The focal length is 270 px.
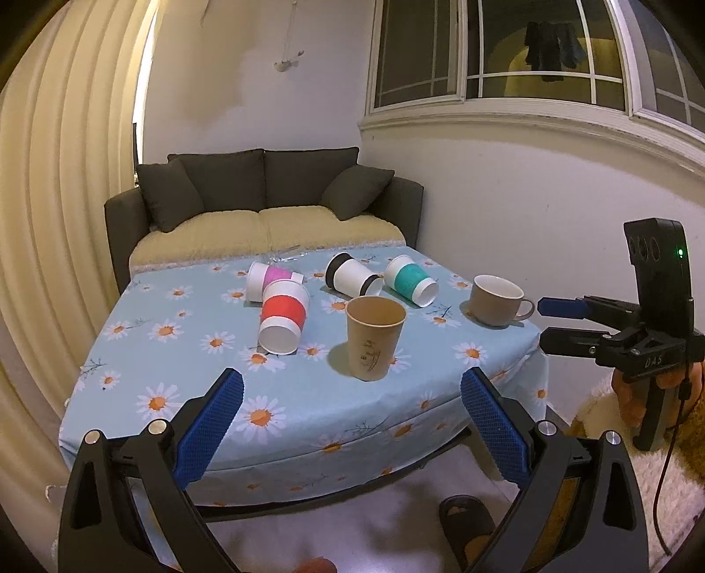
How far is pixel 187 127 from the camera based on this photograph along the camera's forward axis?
110.5 centimetres

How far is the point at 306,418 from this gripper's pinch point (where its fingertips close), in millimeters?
173

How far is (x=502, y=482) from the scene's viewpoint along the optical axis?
52.5 cm

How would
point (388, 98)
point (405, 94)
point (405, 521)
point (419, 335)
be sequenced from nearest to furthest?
1. point (419, 335)
2. point (405, 521)
3. point (405, 94)
4. point (388, 98)

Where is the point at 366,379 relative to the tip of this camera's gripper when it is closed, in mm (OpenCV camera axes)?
(16, 67, 189)

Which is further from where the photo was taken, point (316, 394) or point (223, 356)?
point (223, 356)

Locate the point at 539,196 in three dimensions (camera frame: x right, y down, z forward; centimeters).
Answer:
(55.7, -29.7, 64.3)

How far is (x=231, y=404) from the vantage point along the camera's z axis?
0.096 meters

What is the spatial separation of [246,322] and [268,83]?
4.948 ft

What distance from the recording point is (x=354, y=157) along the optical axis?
4.610ft

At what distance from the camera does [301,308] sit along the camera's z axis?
1.211 ft

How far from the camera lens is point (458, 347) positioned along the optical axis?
0.392 metres

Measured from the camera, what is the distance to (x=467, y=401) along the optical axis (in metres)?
0.103

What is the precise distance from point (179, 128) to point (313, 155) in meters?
0.827

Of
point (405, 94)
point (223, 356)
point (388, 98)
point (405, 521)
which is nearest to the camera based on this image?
point (223, 356)

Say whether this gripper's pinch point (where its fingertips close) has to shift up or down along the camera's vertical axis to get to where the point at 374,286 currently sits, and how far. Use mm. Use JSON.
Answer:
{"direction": "up", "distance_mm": 51}

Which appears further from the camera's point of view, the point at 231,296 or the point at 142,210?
the point at 142,210

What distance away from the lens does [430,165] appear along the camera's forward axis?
3.486 feet

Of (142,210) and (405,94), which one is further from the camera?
(405,94)

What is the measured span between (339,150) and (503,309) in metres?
1.322

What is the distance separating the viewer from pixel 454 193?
38.36 inches

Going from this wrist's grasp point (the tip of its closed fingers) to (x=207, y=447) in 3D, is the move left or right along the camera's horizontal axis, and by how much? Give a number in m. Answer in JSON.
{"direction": "left", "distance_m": 0.049}

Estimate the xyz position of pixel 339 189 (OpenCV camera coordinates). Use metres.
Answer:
(-0.073, -0.510, 1.248)

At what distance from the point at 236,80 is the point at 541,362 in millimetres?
1830

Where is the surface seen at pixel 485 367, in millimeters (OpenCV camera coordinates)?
(196, 108, 365)

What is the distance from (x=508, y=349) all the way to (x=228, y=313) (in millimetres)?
475

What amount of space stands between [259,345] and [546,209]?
81.8 centimetres
